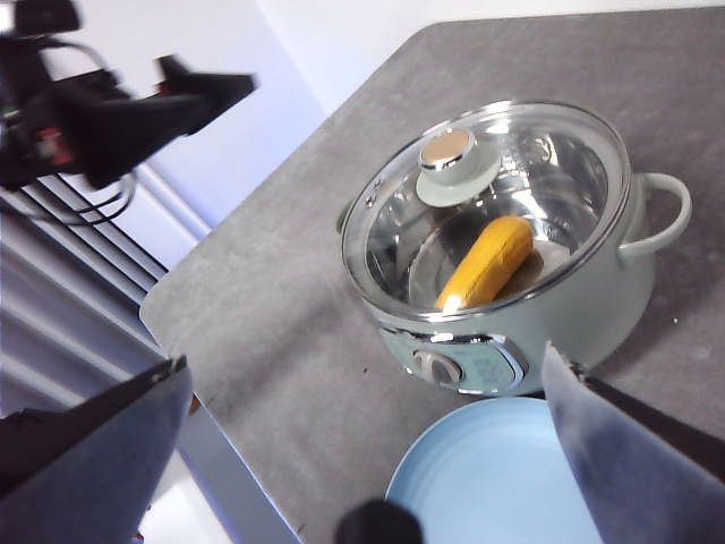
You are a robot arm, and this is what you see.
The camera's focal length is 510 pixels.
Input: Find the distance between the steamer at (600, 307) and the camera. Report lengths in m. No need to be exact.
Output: Close to 0.37 metres.
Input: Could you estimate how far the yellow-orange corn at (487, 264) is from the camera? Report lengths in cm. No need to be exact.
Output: That's 43 centimetres.
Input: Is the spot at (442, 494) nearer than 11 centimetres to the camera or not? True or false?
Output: true
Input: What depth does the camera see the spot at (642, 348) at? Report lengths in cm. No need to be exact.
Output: 42 centimetres.
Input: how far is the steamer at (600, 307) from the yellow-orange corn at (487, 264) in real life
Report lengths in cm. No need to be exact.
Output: Best guess: 10 centimetres.
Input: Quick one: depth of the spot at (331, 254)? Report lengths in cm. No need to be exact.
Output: Approximately 70 centimetres.
